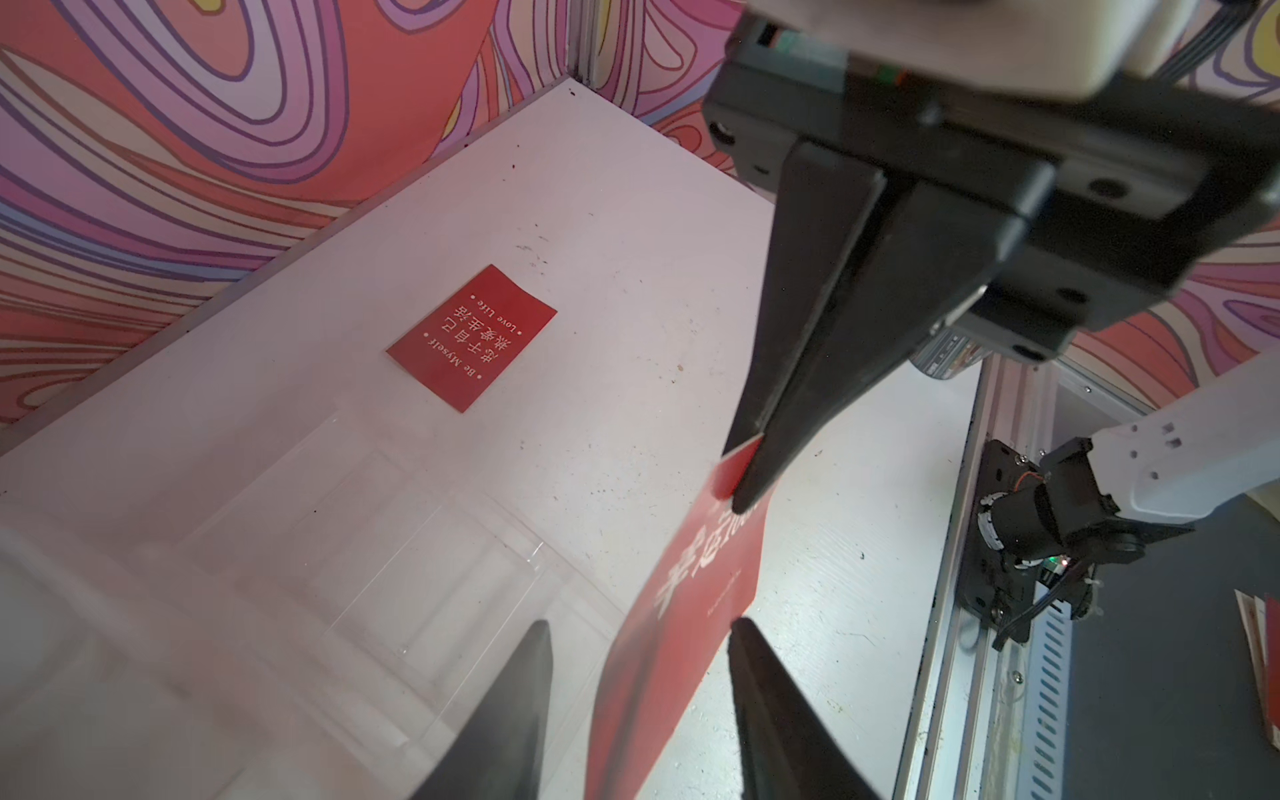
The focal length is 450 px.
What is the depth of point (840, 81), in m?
0.102
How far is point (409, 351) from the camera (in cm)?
43.7
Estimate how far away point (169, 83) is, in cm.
34.2
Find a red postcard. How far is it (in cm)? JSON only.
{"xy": [469, 340], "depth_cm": 45.6}
